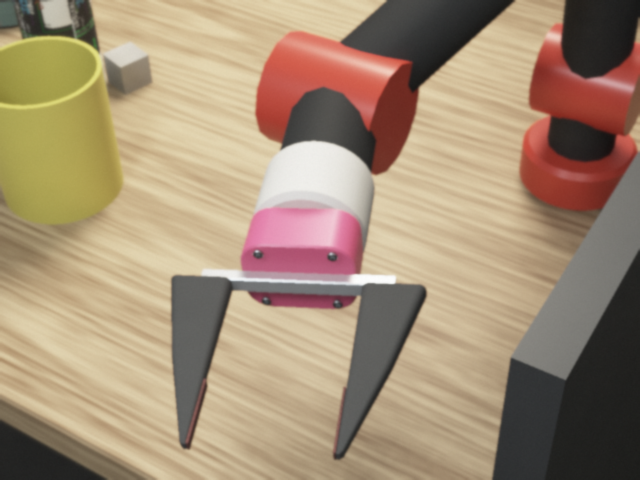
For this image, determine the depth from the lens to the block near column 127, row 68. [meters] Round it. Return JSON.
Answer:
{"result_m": 0.88}
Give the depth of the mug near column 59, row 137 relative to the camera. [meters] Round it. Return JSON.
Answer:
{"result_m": 0.72}
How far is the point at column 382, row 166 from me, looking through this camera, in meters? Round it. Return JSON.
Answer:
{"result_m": 0.57}
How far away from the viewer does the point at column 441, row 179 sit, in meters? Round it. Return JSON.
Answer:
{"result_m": 0.80}
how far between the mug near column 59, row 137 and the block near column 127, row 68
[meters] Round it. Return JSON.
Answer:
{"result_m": 0.17}
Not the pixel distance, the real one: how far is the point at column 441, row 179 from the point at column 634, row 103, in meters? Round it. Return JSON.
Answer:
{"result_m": 0.16}
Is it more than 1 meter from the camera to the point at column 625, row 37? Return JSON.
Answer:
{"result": false}
